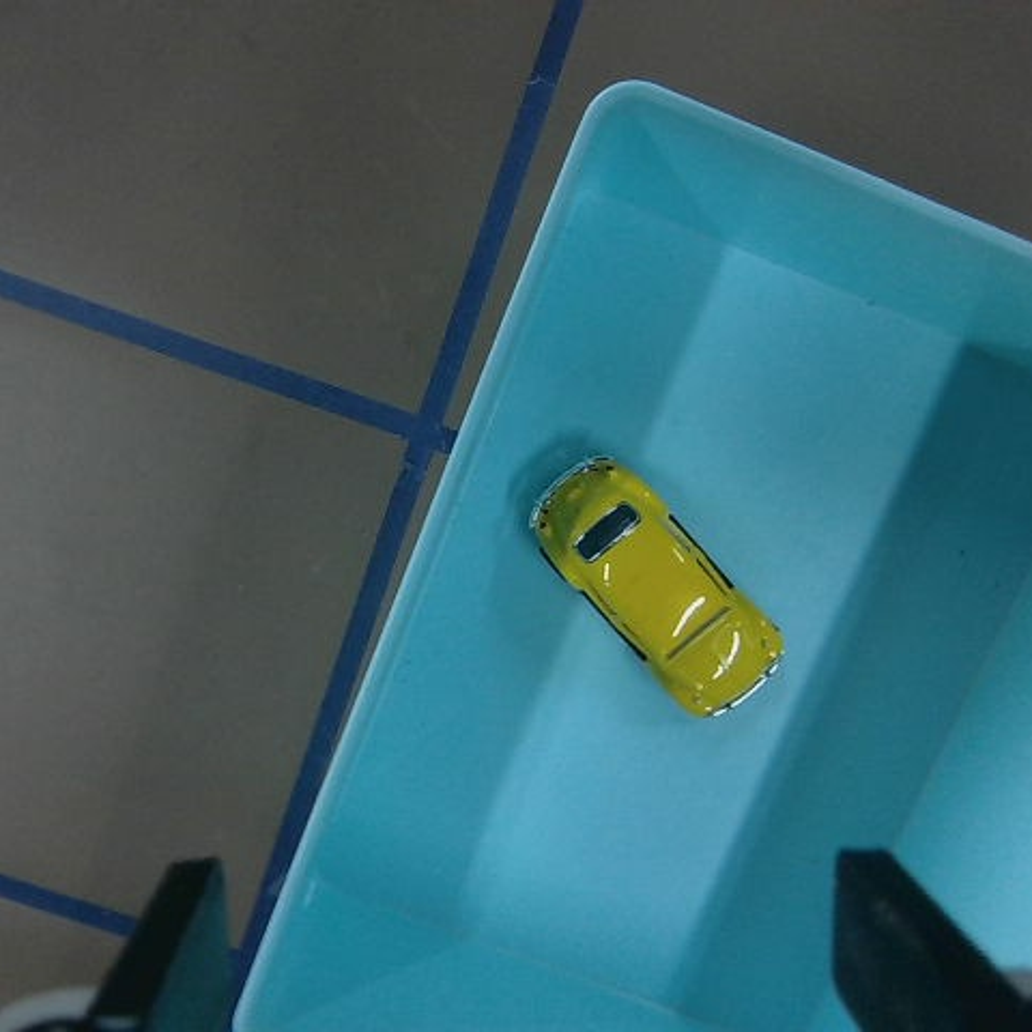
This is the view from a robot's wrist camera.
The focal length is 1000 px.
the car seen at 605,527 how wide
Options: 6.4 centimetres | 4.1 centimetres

4.1 centimetres

